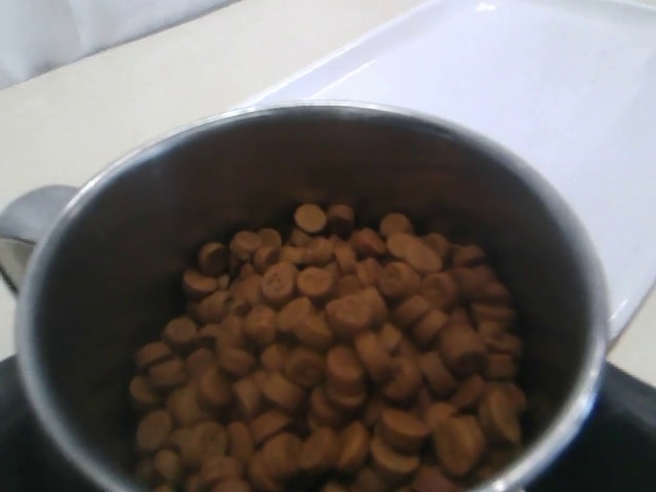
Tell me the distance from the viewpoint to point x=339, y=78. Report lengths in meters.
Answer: Roughly 0.293 m.
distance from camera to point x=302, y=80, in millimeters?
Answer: Roughly 286 mm.
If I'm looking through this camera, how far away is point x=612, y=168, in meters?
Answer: Roughly 0.216 m.
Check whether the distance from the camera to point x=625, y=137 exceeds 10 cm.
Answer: Yes.
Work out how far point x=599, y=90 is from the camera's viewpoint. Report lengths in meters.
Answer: Roughly 0.260 m.
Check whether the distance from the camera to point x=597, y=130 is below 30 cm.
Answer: Yes.
